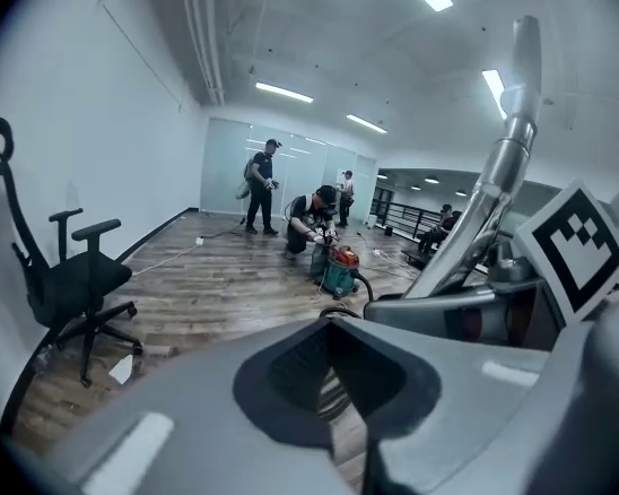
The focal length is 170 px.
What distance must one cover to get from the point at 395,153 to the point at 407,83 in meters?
2.373

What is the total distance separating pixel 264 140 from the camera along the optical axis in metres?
4.141

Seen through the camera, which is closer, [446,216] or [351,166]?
[446,216]

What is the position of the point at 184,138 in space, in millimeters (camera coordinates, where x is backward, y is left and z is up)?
(-2780, 2657, 2168)

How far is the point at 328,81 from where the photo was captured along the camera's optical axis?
3.132 metres

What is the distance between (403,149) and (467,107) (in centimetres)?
227.4

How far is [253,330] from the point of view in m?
1.136

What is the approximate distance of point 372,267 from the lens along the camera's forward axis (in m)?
2.447

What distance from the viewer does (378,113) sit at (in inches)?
160.36

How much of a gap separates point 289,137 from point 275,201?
6.256ft

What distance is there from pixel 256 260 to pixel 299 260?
22.27 inches

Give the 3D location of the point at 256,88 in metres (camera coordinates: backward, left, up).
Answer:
(-3.430, 1.540, 4.156)

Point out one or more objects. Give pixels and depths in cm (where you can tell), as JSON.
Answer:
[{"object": "person", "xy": [324, 215], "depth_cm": 202.5}, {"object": "wand", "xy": [506, 170]}]

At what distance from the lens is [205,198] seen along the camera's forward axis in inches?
163.70

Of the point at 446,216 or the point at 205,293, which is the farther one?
the point at 446,216

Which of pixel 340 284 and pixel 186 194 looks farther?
pixel 186 194

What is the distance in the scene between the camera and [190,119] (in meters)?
2.763

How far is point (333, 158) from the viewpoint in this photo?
193.78 inches
